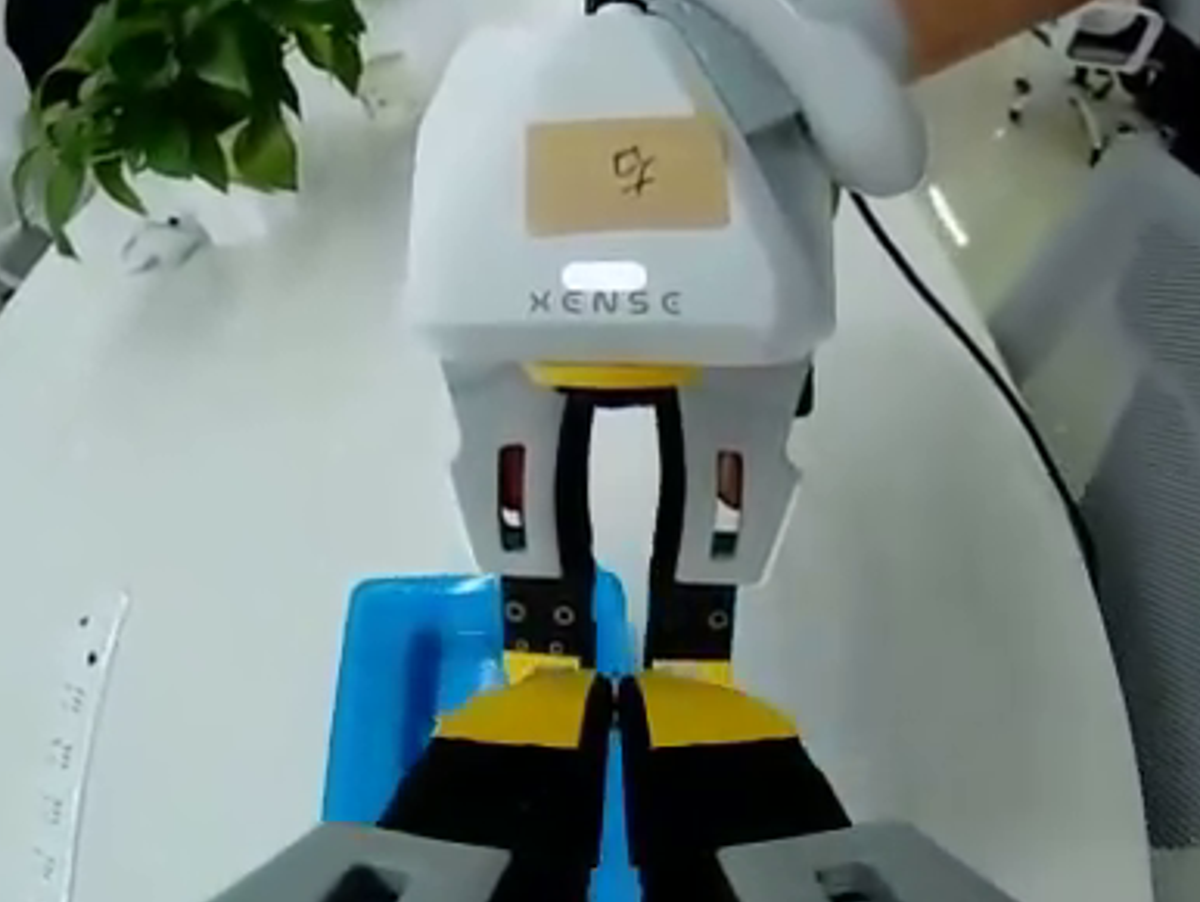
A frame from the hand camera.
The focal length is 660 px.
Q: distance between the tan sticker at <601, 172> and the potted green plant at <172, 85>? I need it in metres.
My estimate is 0.526 metres.

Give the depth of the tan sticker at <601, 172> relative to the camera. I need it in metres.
The camera is 0.082 metres from the tan sticker at <601, 172>.

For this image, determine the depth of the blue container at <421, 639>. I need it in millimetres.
294 millimetres.

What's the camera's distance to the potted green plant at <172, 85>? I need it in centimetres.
I'd say 40.9 centimetres.

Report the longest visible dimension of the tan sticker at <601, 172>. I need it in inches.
Around 1.0 inches long.

